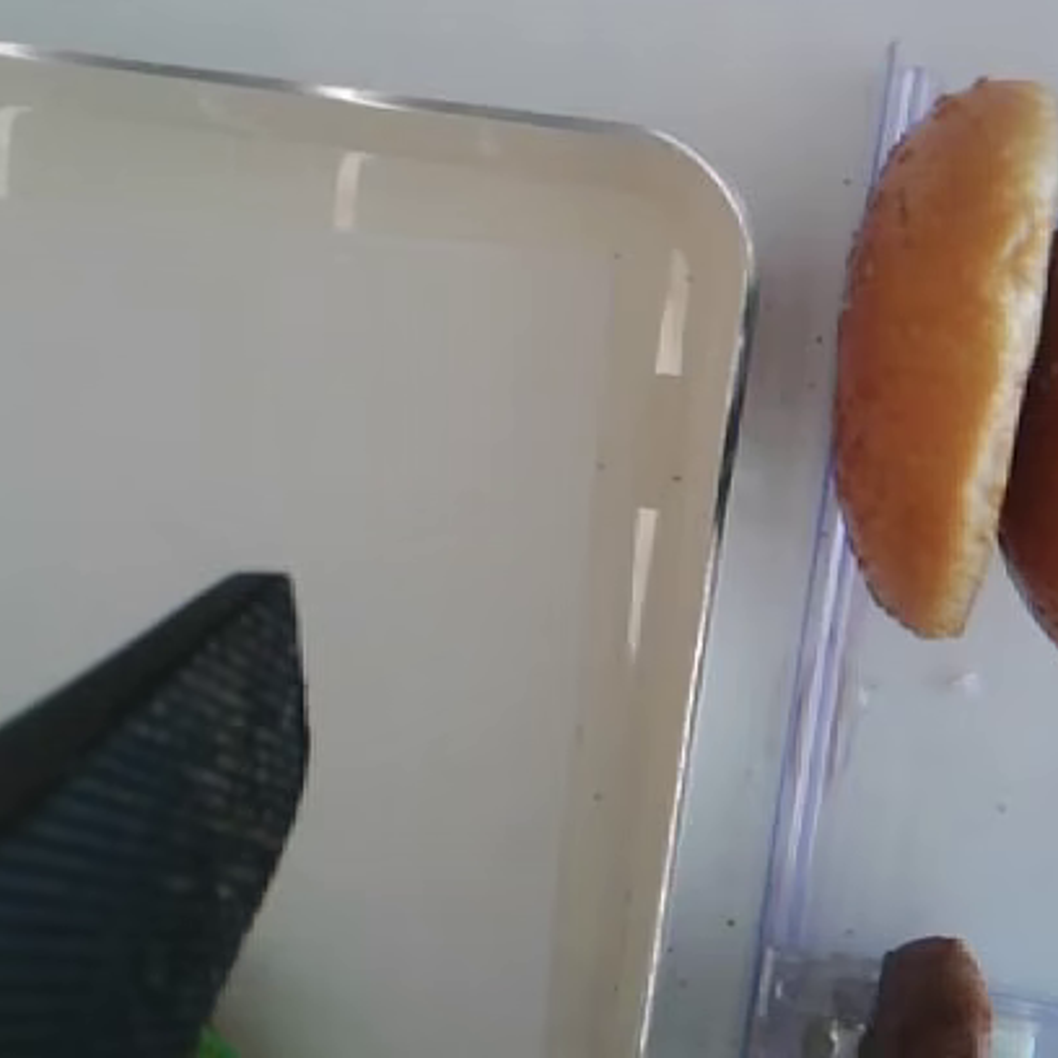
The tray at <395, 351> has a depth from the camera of 0.276 m.
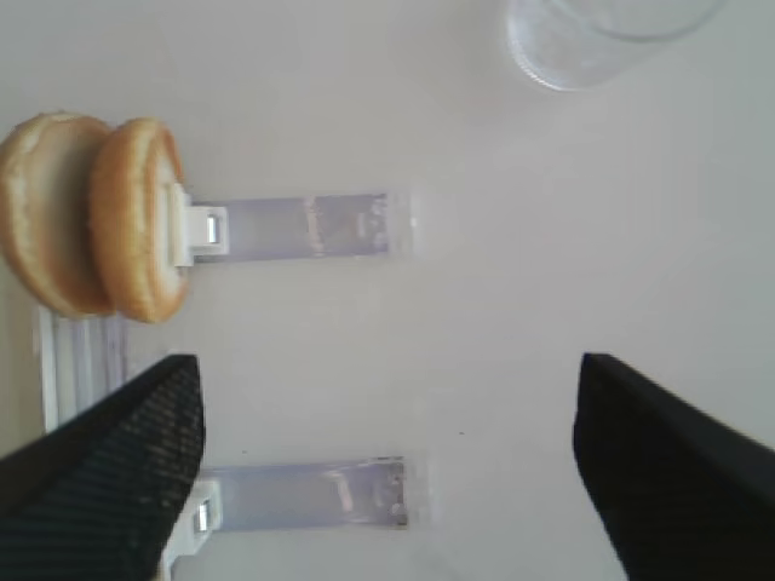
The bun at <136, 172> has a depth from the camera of 0.233 m.
